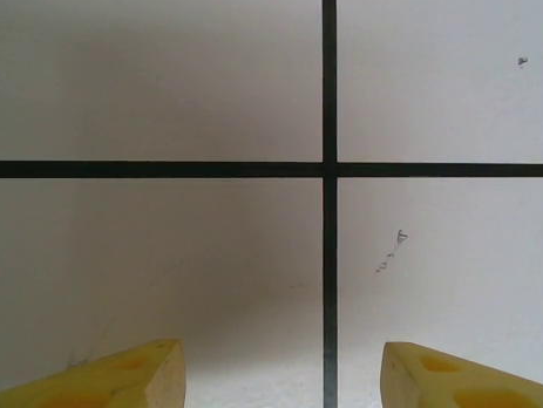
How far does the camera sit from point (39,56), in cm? Depth: 10.5 cm.
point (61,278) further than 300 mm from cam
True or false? false
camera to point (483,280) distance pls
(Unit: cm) Maybe 13.1 cm.
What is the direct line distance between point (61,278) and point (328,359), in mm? Best guess: 69 mm.
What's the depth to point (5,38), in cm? That's 10.3 cm.
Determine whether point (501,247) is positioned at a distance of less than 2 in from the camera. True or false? false
